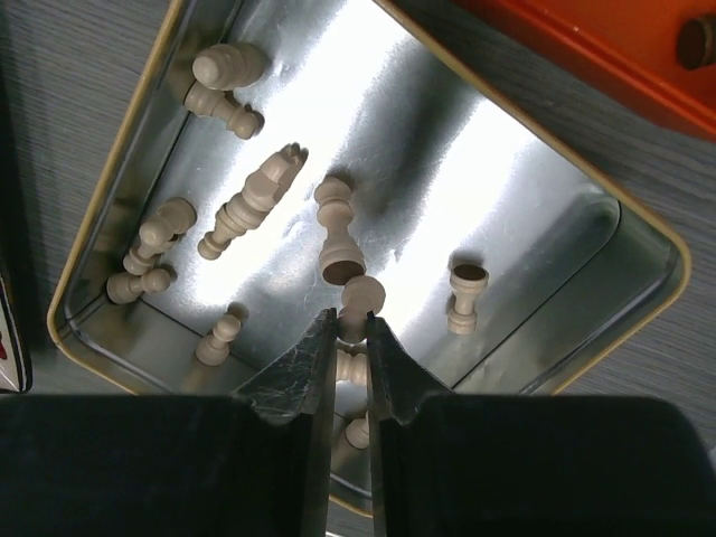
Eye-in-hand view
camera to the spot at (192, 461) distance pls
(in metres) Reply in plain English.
In camera coordinates, the spot at (192, 461) has a depth of 0.031 m.

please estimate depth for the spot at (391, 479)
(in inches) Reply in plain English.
Relative to the camera, the spot at (391, 479) sits at a depth of 2.2 in.

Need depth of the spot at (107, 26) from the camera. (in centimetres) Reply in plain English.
The range from the camera to the spot at (107, 26) is 17.6 cm.

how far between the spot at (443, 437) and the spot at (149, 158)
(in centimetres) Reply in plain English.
A straight line from the spot at (443, 437) to the spot at (149, 158) would be 17.6 cm long.

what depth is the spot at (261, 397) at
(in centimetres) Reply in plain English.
Looking through the camera, the spot at (261, 397) is about 7.6 cm away.

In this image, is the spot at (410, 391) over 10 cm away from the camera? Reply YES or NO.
NO.

